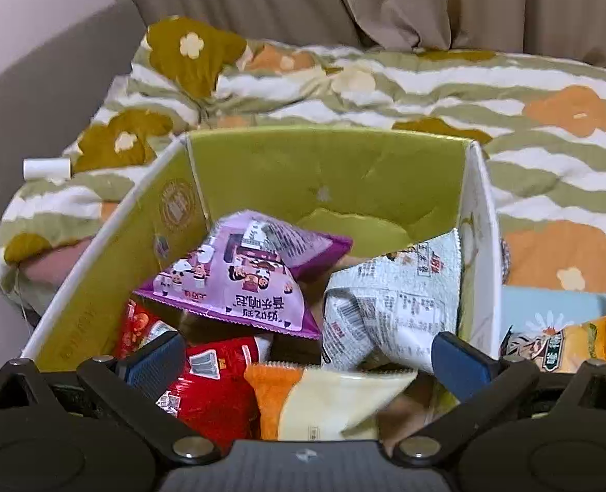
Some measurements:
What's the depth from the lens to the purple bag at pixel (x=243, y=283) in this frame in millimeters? 256
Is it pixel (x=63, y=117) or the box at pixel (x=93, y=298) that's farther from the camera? pixel (x=63, y=117)
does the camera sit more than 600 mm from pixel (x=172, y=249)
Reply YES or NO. NO
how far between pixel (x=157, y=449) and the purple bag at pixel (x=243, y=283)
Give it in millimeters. 201
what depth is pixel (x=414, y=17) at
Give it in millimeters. 1014
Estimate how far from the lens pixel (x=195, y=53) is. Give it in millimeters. 952
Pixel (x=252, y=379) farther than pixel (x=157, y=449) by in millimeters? 169
